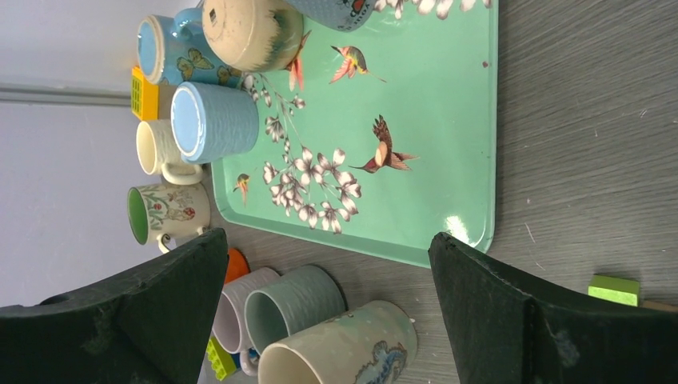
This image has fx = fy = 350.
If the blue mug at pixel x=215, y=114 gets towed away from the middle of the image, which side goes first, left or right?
Left.
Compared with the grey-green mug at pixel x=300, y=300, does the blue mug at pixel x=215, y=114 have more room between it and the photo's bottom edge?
Yes.
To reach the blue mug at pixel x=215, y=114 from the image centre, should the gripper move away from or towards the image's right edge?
Away from.
